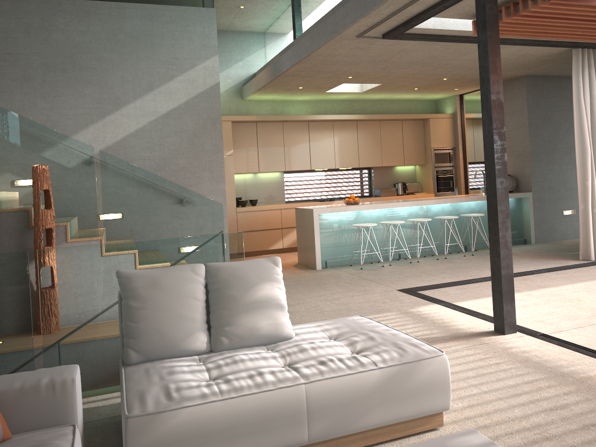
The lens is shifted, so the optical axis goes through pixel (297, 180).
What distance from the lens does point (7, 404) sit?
6.55ft

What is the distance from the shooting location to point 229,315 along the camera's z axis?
2.90 meters

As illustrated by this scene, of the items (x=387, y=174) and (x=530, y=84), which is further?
(x=387, y=174)

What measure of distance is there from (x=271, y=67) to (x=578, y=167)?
4714 millimetres

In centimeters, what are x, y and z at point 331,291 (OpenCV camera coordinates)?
(40, 131, 607)

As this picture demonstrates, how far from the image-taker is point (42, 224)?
489 centimetres

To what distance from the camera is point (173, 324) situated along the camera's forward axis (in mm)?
2781

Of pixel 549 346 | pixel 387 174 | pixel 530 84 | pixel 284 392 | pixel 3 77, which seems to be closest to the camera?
pixel 284 392

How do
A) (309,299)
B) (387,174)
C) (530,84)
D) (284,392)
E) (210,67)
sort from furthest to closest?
(387,174) > (530,84) > (210,67) > (309,299) > (284,392)

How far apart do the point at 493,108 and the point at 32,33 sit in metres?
5.49

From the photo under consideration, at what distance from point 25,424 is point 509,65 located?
7.99m

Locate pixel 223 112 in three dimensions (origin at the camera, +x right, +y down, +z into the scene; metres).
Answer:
(-1.43, -1.31, 9.85)

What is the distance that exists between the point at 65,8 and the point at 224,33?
12.4 feet

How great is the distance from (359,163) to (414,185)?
1492 mm

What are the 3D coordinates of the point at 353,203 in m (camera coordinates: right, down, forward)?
(0.86, 0.36, 8.09)

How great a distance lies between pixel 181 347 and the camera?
2786 mm

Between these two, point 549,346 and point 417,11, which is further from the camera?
point 417,11

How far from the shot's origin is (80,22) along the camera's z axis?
6553 mm

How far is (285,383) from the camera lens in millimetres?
2345

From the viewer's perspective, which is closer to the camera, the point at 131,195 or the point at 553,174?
the point at 131,195

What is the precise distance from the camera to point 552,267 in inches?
266

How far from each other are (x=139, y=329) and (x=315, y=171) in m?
8.02

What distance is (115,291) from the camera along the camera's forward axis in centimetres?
339
